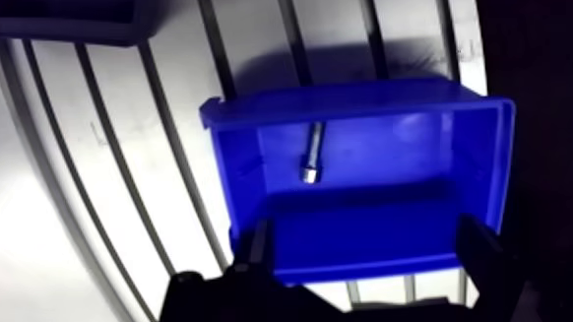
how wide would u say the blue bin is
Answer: Somewhere near 11.4 cm.
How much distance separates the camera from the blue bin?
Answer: That's 20.6 cm.
